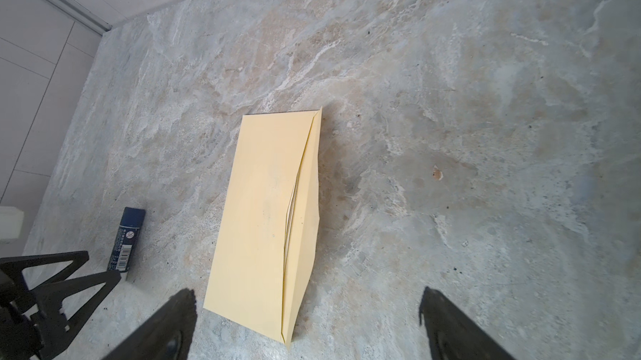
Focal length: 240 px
(1) The envelope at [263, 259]: left or right of the hand?
Solution: left
(2) What advance is still needed to bring the fingertips level with the envelope in mm? Number only.
Solution: 123
